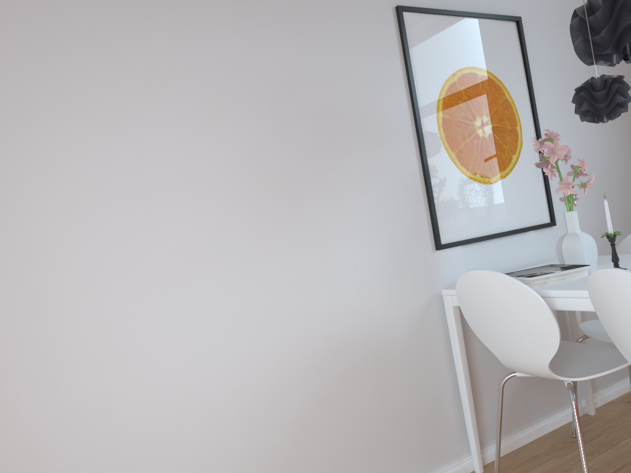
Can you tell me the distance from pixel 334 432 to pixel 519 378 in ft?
3.32

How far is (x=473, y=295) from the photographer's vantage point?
6.56ft

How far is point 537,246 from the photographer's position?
8.66 ft

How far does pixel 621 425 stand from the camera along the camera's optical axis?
8.15ft

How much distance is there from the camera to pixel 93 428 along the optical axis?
160 cm

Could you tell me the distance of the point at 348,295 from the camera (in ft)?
6.81

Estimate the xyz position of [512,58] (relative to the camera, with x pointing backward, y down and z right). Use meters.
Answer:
(-2.66, -0.84, 1.04)

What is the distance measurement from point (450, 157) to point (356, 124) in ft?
1.64

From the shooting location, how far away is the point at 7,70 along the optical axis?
157 centimetres

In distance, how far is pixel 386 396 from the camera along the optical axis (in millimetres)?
2120

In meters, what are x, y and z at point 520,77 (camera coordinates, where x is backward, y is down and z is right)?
(-2.68, -0.75, 1.08)

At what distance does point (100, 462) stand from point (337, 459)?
0.83 metres

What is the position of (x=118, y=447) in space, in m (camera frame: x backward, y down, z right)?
(-1.62, 0.65, -0.54)

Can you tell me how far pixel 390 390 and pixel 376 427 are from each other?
0.15 meters

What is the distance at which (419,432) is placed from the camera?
2.18 m

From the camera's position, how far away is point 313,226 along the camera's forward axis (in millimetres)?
2028

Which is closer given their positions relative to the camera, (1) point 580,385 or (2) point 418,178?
(2) point 418,178

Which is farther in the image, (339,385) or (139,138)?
(339,385)

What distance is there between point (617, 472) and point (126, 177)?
6.89 feet

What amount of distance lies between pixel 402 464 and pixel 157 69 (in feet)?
5.63

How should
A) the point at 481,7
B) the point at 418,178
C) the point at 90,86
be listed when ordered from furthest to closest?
the point at 481,7, the point at 418,178, the point at 90,86

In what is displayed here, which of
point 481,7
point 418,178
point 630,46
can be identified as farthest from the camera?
point 481,7

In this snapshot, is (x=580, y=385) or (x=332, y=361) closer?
(x=332, y=361)
